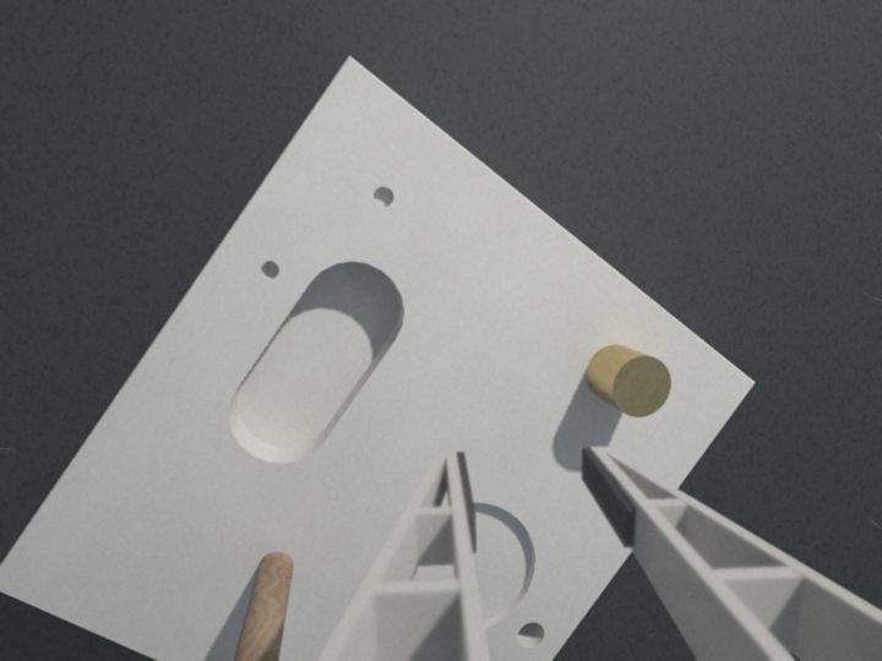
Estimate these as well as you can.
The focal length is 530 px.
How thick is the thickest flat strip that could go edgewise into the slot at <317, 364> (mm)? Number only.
33
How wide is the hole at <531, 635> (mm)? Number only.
11
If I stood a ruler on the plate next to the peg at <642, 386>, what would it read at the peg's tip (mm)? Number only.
19
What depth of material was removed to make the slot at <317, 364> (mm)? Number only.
14
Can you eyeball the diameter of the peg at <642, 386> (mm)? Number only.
21
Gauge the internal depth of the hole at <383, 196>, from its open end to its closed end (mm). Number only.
3
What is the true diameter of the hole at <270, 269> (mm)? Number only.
6
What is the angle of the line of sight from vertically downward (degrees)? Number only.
14
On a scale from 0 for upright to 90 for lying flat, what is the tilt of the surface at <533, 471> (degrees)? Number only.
90
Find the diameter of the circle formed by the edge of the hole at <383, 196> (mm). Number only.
6
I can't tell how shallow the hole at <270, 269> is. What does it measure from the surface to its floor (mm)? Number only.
4
